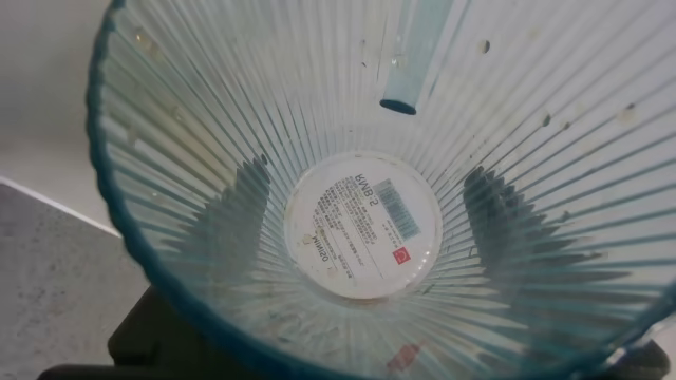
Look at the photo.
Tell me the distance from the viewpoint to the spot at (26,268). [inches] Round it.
~11 in
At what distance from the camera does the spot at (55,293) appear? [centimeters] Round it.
~29 cm
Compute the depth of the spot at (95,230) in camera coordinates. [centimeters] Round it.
~33 cm
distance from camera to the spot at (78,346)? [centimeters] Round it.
~30 cm
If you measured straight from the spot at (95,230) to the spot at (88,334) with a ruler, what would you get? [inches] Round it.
~4 in
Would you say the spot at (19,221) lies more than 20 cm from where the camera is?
Yes
